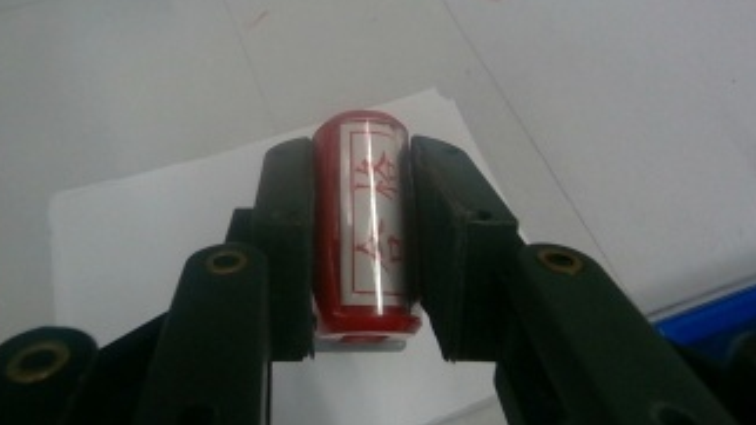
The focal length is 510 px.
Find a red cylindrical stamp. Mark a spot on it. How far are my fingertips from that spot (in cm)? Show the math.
Where the fingertips would meet: at (356, 191), depth ≈ 11.2 cm
Red cylindrical stamp: at (362, 238), depth ≈ 9.4 cm
Ahead = object depth − fingertip depth = 9.4 − 11.2 = -1.8 cm
Right of the fingertips ≈ 0.0 cm
Down from the fingertips ≈ 0.7 cm
Distance = √(ahead² + right² + down²) = √((-1.8)² + 0.0² + 0.7²) = 1.9 cm
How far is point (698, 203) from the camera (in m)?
0.19
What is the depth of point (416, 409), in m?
0.15
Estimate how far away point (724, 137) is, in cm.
20.0
